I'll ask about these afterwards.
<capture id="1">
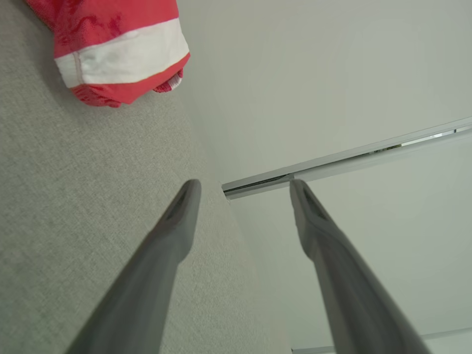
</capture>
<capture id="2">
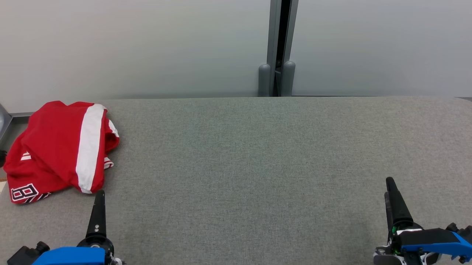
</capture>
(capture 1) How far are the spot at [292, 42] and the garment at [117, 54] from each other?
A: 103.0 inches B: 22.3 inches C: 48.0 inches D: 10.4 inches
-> B
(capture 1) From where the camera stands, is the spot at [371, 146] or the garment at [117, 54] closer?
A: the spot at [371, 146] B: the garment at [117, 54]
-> B
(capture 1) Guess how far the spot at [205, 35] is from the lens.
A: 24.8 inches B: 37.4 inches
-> A
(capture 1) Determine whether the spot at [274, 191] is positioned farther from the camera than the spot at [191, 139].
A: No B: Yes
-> B
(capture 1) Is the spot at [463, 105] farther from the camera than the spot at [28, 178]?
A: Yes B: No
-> A
